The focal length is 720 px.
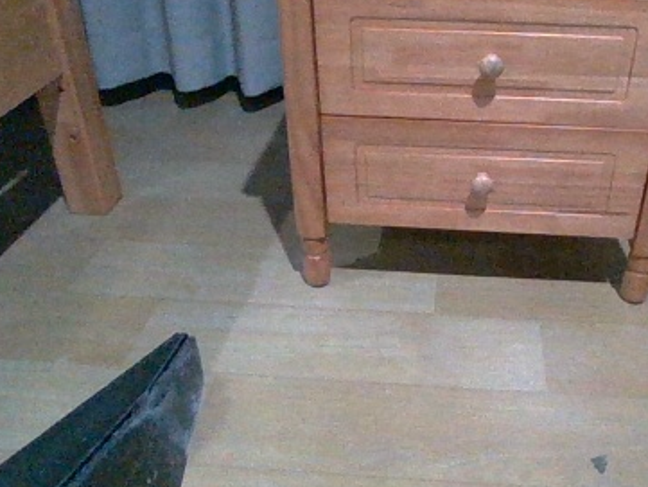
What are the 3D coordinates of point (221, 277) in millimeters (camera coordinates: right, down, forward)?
(-132, 45, 977)

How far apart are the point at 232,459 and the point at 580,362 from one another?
0.394 meters

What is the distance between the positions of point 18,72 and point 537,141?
0.596 m

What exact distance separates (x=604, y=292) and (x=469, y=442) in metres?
0.314

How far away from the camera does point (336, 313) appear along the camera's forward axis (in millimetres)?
903

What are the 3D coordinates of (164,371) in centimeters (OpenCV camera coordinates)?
(-2.0, 1.6, 9.3)

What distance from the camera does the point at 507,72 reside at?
70.3 cm

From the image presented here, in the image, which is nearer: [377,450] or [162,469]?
[162,469]

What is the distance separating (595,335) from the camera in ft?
2.726

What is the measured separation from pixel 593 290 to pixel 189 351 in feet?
2.893

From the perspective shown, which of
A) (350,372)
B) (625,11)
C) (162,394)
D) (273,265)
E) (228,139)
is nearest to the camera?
(162,394)

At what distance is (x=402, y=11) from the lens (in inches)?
27.21

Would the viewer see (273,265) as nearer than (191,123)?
Yes

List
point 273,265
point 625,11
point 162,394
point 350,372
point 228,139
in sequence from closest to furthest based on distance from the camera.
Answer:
1. point 162,394
2. point 625,11
3. point 350,372
4. point 273,265
5. point 228,139

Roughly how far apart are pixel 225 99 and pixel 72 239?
1.773 ft

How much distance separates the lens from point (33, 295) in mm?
966

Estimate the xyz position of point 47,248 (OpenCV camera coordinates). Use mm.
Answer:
(-385, 7, 1067)

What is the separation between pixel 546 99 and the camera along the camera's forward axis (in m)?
0.713

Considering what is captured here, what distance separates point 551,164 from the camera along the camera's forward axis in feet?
2.470

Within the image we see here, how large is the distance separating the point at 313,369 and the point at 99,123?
1.623ft

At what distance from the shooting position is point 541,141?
739mm

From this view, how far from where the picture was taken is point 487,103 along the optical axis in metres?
0.723

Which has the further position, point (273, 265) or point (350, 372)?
point (273, 265)
